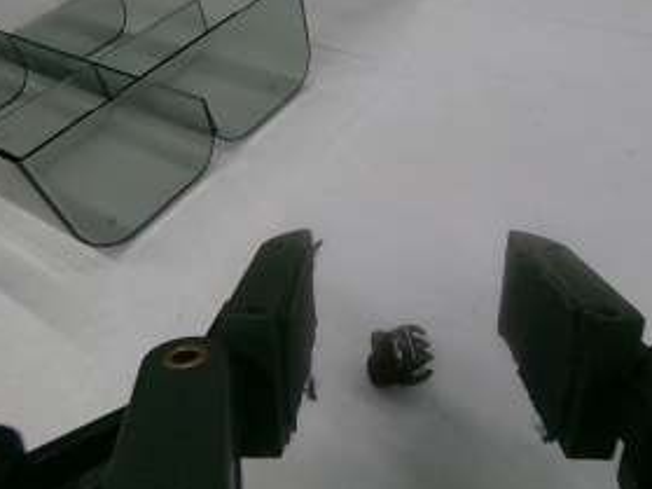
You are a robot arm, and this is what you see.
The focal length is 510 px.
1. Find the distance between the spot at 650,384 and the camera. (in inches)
around 2.4 in
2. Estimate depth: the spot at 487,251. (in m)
around 0.152 m
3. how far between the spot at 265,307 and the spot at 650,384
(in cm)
around 5.2 cm
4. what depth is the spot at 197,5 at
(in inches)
around 9.3 in
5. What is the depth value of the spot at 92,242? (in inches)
around 6.4 in
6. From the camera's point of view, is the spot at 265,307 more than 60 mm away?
yes
